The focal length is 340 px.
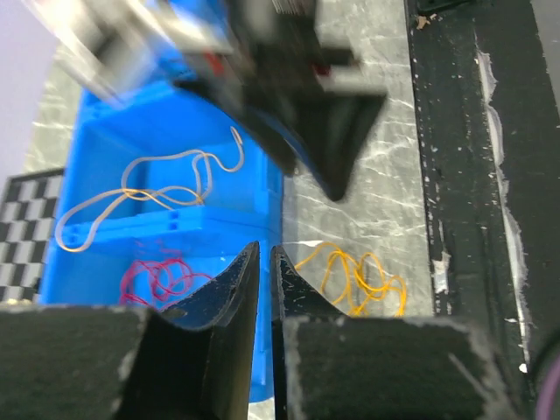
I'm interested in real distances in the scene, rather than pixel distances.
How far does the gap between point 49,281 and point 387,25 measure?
0.480 m

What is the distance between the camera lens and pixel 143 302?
16.96 inches

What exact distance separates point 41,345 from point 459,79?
410mm

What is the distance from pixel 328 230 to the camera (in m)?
0.366

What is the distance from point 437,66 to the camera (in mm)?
366

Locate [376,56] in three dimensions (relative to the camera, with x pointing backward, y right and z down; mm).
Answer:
(-402, 116, -184)

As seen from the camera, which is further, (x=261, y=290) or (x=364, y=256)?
(x=364, y=256)

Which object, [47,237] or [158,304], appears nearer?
[158,304]

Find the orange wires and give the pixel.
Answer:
(359,280)

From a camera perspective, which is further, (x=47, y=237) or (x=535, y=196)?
(x=47, y=237)

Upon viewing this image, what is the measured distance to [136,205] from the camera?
477mm

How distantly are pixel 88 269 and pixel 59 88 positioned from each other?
0.473 m

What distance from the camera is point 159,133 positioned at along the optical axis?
43.8 cm

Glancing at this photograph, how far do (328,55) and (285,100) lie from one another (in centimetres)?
4.5

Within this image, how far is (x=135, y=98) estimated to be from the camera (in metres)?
0.383

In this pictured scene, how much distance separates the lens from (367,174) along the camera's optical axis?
1.202 ft

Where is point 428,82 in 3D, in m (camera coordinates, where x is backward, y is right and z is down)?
(-0.365, 0.161, -0.139)

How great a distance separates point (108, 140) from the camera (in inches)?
17.45
